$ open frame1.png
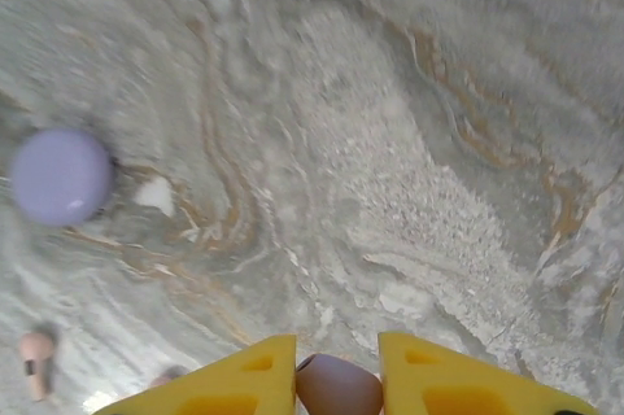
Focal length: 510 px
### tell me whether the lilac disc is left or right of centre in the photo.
Left.

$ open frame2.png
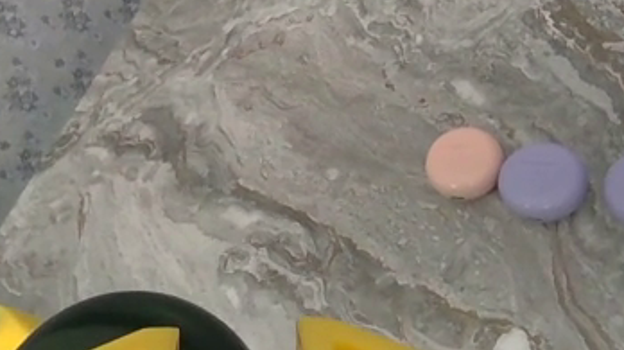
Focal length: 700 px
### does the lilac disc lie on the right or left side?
Right.

